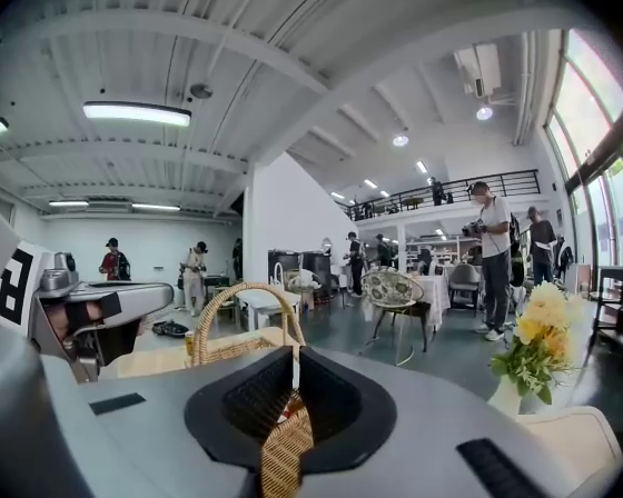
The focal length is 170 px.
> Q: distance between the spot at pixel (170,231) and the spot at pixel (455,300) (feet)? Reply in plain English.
Close to 21.8 ft.
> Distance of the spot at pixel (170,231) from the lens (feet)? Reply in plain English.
The depth is 11.9 ft.
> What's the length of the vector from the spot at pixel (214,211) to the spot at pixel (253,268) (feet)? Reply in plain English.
Around 9.9 ft, point to point.
